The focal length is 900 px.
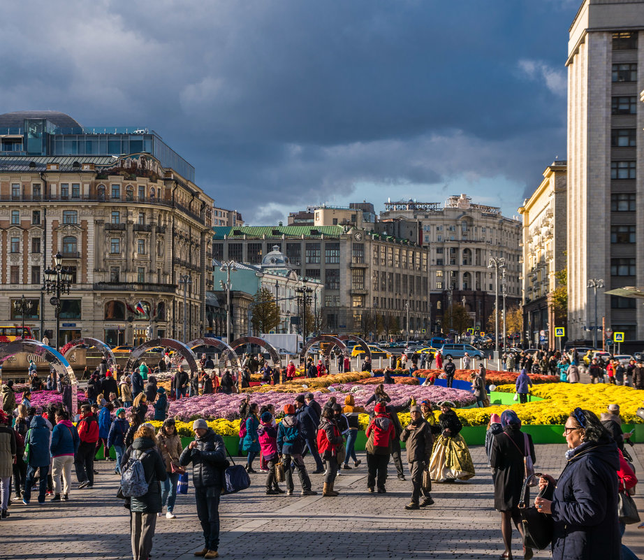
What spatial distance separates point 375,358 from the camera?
7831cm

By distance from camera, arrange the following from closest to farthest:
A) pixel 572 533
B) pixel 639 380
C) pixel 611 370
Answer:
pixel 572 533 < pixel 639 380 < pixel 611 370

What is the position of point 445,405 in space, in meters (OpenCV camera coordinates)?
(2.63, 2.67, 19.16)

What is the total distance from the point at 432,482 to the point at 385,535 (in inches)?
202

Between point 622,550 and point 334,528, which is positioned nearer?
point 622,550

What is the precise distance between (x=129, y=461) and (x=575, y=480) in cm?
589

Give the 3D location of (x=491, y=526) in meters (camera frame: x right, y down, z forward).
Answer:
(2.45, 3.57, 13.05)

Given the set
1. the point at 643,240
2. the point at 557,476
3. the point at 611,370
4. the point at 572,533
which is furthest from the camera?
the point at 643,240

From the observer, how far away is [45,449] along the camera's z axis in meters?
15.6

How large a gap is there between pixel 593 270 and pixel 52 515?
2653 inches

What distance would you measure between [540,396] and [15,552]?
1007 inches

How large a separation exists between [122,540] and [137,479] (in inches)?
94.2

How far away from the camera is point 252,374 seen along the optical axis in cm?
5050

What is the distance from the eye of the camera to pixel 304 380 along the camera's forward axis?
135 feet

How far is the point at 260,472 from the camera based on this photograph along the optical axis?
1934 centimetres

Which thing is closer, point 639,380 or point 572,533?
point 572,533

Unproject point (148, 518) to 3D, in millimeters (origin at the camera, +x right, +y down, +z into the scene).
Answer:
(-2013, 2762, 10461)

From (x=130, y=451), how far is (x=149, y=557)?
1.29 metres

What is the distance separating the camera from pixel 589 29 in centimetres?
7644

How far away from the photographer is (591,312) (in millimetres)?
77125

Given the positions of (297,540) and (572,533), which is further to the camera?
(297,540)

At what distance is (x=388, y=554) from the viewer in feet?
36.4

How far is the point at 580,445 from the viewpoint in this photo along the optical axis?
6656 mm
